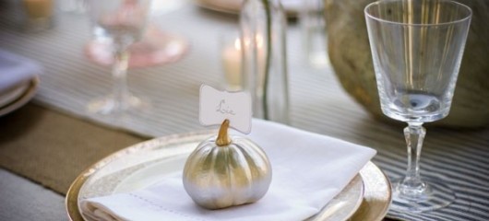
Camera-to-silver pumpkin range?

41.0 in

Range to the lit candle at pixel (232, 65)?

59.8 in

How far does the place card lie from the point of view of this shot?

42.4 in

How far apart are the place card at pixel (225, 109) and the silver pumpkin at pixel (226, 171) in real space, point to point?

2.4 in

Depth reading at point (450, 73)?

44.6 in

